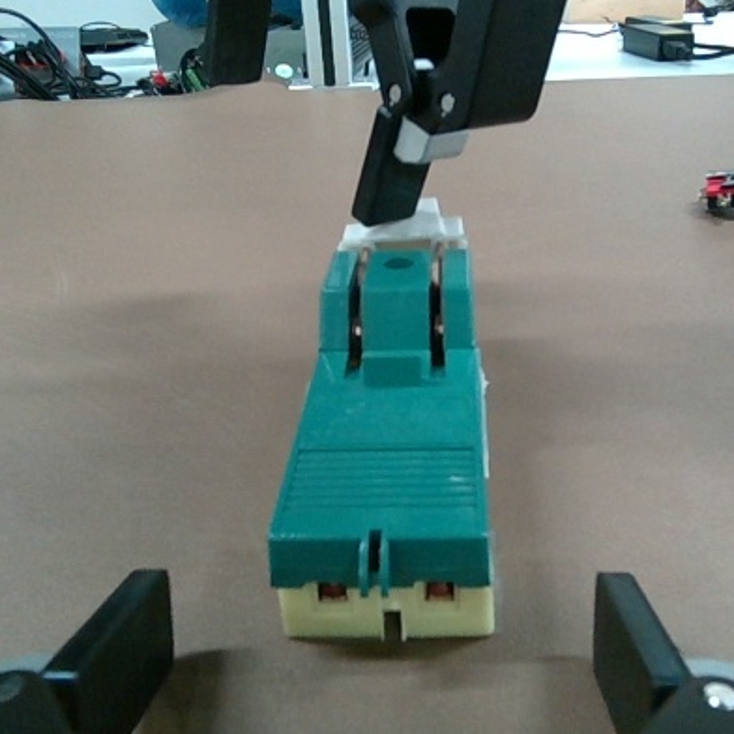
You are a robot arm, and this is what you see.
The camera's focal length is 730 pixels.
Input: What planar nudge makes the fingers point straight at the load switch in mm?
Output: Right 1 mm, then up 36 mm.
Input: Tell me the distance from the viewpoint to the load switch. (Unit: mm)
Output: About 156 mm.
